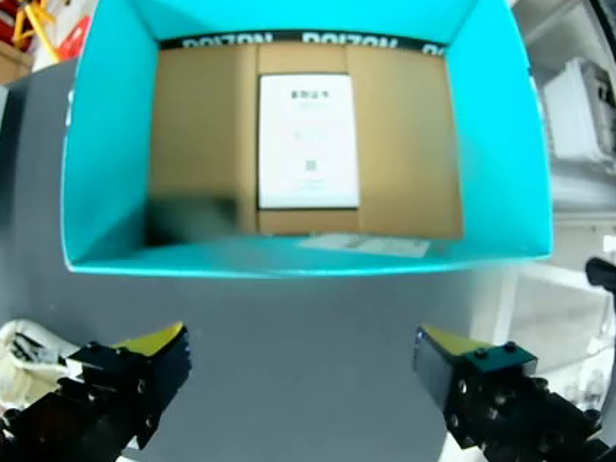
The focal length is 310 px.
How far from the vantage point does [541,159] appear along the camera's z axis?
197 mm

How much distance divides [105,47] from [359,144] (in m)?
0.300

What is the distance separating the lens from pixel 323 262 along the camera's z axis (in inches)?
8.46

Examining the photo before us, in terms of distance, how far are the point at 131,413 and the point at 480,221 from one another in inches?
13.64

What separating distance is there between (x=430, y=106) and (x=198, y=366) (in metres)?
0.441

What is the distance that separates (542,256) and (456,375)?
7.31 inches

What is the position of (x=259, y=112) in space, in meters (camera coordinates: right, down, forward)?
(-0.057, -0.139, 0.341)

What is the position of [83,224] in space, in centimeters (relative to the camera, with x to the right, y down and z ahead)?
(-19.0, -0.4, 21.1)

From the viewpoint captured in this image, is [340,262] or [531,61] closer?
[340,262]

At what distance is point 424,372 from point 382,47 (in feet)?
1.214

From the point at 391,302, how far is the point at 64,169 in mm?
362

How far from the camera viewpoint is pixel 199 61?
13.06 inches

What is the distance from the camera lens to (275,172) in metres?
0.343

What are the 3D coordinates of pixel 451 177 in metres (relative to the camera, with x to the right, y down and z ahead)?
(0.174, -0.064, 0.342)

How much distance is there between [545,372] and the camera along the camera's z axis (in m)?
0.364

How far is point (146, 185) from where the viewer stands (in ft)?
1.092

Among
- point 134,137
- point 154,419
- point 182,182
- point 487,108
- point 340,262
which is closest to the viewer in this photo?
point 154,419

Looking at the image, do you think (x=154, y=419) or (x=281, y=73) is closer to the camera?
(x=154, y=419)

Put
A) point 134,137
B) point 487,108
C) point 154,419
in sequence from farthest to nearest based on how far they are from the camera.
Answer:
point 134,137 > point 487,108 > point 154,419

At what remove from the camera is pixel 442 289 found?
0.351 metres

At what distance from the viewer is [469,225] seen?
328mm

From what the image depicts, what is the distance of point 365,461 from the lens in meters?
0.361
